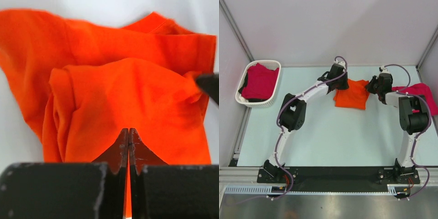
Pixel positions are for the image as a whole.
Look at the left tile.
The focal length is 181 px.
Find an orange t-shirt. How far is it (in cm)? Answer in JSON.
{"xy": [129, 91], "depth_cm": 18.2}
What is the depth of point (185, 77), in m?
0.206
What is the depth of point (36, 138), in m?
0.181
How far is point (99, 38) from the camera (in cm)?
19.9
